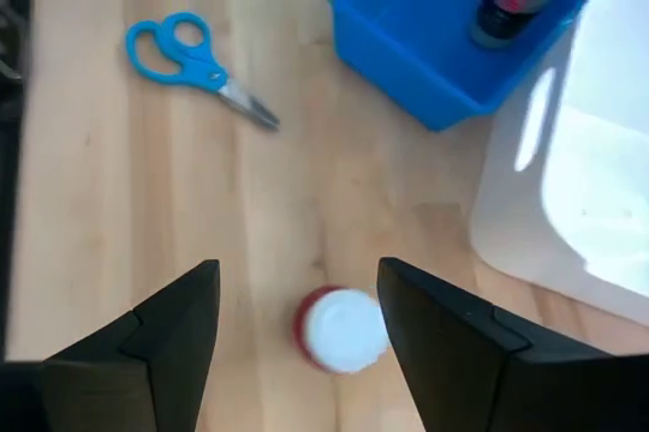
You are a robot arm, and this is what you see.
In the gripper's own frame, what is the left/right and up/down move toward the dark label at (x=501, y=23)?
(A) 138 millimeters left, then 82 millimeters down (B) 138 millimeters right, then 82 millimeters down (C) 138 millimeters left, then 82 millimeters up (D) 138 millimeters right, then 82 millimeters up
(D)
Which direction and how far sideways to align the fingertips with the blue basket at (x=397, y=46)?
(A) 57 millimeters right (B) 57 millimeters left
(A)
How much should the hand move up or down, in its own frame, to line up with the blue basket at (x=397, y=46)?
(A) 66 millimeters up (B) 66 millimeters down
(A)
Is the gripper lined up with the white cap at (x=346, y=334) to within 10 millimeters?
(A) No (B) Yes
(A)
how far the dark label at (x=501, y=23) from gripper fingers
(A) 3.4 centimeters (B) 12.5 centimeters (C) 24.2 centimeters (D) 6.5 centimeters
(C)
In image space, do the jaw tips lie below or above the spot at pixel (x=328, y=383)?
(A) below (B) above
(B)
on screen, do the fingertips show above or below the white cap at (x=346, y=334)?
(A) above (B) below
(A)
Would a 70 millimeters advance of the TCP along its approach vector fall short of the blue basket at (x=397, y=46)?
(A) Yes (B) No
(A)
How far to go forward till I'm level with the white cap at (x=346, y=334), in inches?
0.5 inches
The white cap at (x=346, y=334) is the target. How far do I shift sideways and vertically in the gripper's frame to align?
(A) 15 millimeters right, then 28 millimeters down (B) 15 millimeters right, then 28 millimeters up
(A)
